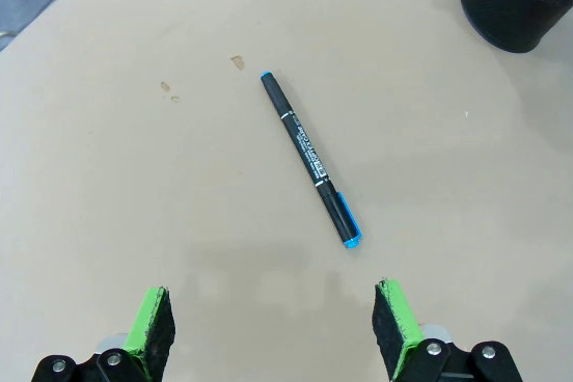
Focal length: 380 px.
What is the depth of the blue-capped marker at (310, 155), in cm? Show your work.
Real size: about 13.1 cm
Opposite edges: (268, 71), (356, 245)
Size in pixels = sqrt((356 - 268)^2 + (245 - 71)^2) = 195 px
Depth = focal length * real size / size in pixels = 380 * 13.1 / 195 = 25.5 cm
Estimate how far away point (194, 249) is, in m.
0.26
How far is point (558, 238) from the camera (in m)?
0.22
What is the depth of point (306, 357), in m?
0.24
